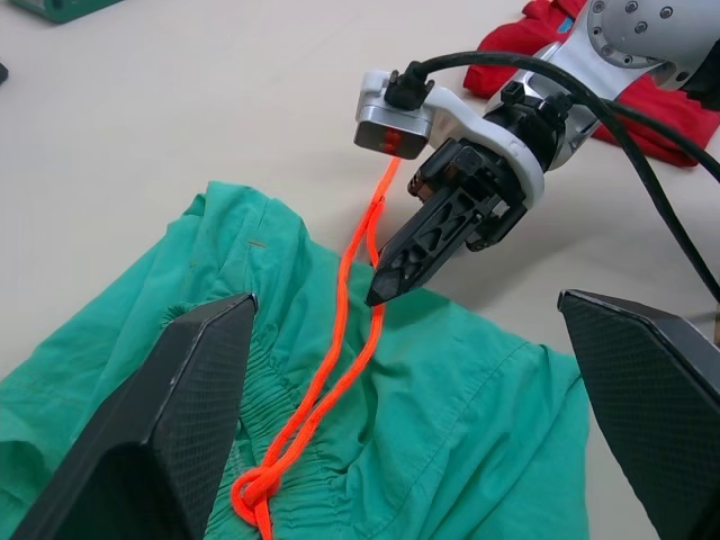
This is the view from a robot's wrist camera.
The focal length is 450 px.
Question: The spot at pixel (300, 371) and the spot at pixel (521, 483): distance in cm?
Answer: ~11.1 cm

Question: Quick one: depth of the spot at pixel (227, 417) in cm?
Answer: ~8.2 cm

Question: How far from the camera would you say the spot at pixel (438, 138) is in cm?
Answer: ~24.3 cm

